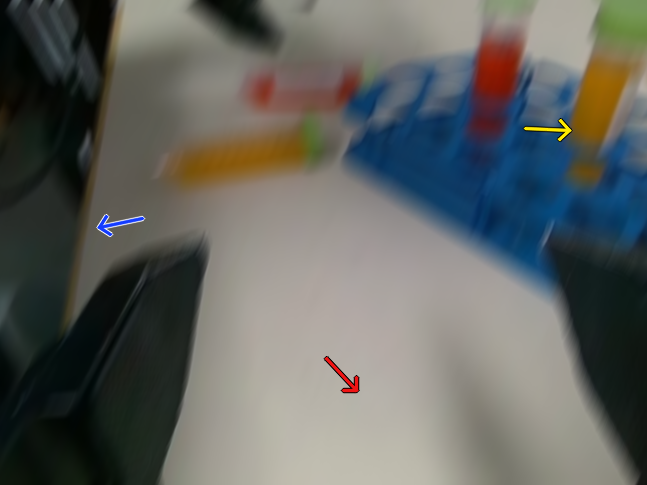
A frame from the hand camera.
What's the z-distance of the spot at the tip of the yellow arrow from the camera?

approx. 28.0 centimetres

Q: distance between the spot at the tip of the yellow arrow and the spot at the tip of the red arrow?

approx. 19.1 centimetres

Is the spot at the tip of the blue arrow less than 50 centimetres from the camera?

yes

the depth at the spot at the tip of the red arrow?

approx. 23.2 centimetres

